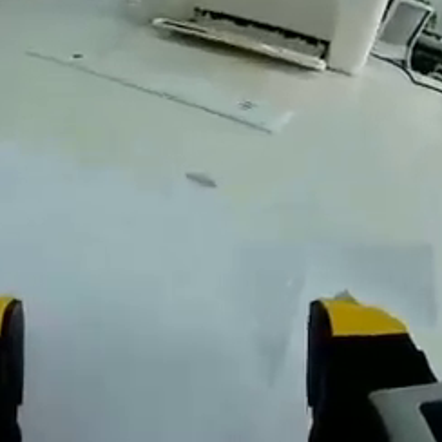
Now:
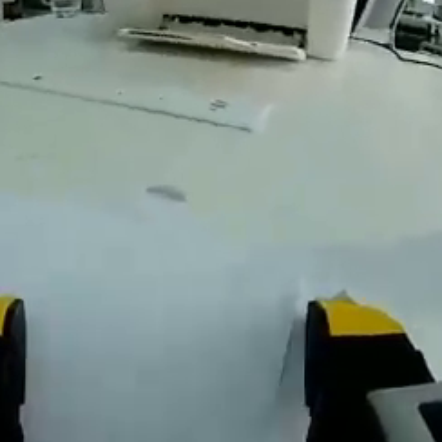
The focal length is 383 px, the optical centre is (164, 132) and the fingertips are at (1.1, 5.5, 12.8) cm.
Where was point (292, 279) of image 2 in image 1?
[294, 274]
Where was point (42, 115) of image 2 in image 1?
[75, 94]
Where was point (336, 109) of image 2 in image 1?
[347, 123]
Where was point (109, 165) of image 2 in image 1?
[138, 150]
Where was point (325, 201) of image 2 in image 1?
[327, 208]
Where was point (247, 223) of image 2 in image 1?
[259, 218]
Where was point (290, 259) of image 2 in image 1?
[297, 255]
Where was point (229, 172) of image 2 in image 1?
[247, 170]
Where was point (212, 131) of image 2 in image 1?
[236, 128]
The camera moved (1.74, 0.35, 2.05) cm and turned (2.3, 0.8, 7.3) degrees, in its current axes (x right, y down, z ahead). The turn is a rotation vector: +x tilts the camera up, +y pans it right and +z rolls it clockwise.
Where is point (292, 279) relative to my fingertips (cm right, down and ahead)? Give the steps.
In image 1: (294, 274)
Lens distortion: too large to triangulate
Depth by eye ≈ 13.8 cm
Right of the camera ≈ 5.1 cm
Down from the camera ≈ 5.9 cm
Offset = (right, down, depth) − fingertips = (5.1, 5.9, 13.8) − (1.1, 5.5, 12.8) = (4.0, 0.4, 1.0) cm
Between the fingers? maybe
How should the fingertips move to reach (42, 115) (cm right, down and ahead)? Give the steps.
In image 1: (75, 94)
Lens distortion: too large to triangulate
Depth by eye ≈ 30.2 cm
Right of the camera ≈ -10.0 cm
Down from the camera ≈ -1.4 cm
Offset = (right, down, depth) − fingertips = (-10.0, -1.4, 30.2) − (1.1, 5.5, 12.8) = (-11.1, -6.9, 17.4) cm
Between the fingers? no
